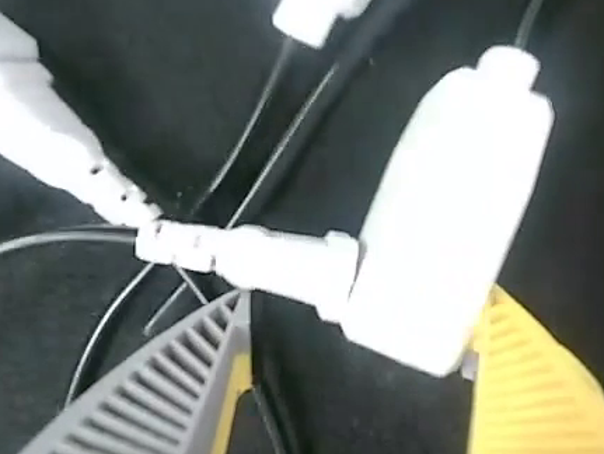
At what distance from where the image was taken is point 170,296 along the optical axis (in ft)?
0.441

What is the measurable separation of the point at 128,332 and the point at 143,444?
0.171ft

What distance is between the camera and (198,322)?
113mm

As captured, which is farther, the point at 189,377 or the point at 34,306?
the point at 34,306

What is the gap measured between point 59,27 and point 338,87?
5.5cm

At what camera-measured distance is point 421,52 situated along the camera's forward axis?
0.399 ft

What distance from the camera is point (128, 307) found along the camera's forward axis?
0.136m

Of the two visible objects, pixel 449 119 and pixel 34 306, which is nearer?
pixel 449 119

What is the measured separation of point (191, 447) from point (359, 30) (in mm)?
79

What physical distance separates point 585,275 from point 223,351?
0.249ft

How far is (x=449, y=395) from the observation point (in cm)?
13.9

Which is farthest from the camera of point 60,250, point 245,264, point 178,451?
point 60,250

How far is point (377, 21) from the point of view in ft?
0.392

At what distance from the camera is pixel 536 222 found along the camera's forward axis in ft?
0.425

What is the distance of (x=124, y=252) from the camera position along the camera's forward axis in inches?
5.22

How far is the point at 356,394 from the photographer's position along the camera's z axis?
0.458 feet

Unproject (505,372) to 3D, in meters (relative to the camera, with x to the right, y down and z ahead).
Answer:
(0.031, 0.022, 0.100)

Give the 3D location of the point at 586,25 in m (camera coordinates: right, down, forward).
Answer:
(0.053, -0.038, 0.120)

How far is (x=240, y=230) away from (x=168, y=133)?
2.8cm

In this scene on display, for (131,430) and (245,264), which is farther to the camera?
(245,264)

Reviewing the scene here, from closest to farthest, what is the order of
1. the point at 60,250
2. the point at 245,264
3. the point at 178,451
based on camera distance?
the point at 178,451 → the point at 245,264 → the point at 60,250

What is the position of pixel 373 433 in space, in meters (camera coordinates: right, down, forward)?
(0.016, 0.045, 0.142)
